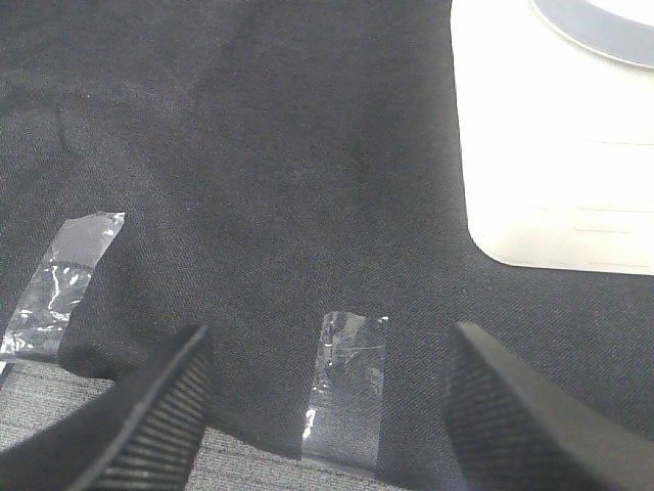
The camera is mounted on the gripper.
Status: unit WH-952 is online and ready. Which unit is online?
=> Unit WH-952
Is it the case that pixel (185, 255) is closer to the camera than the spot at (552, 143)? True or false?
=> false
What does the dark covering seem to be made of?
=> It seems to be made of woven fabric.
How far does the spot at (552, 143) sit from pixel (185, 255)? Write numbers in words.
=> twenty-five centimetres
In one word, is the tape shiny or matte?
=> Shiny
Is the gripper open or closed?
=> It is open
